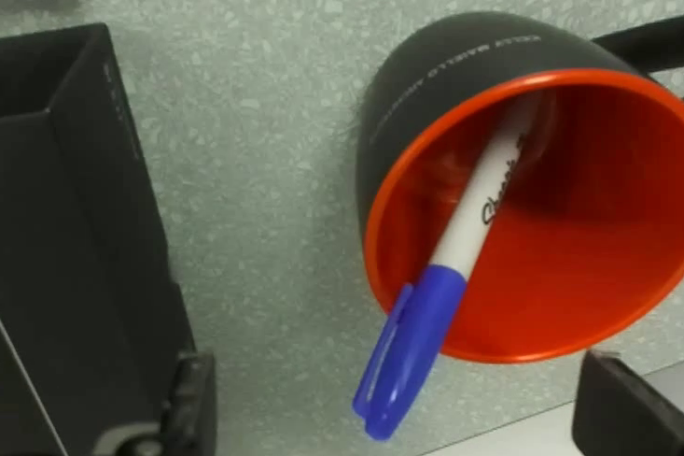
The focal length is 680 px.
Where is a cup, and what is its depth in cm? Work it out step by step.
Position in the image: (607, 206)
Edges: (566, 32), (566, 352)
Apparent span = 352 - 32 = 320 px
Real span ~ 8.7 cm
Depth = focal length * real span / apparent span = 680 * 8.7 / 320 = 18.5 cm
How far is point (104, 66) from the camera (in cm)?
22.1
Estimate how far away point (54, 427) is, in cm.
23.9
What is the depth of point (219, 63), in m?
0.240
